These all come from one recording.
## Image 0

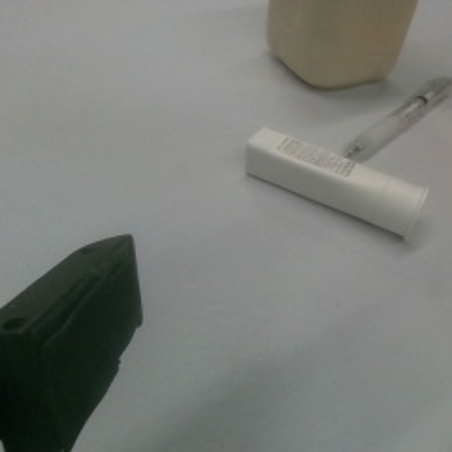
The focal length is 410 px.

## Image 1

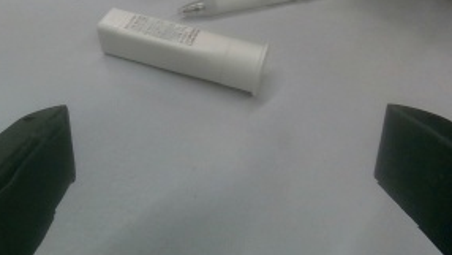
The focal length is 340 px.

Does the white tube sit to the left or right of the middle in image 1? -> left
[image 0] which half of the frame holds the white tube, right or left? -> right
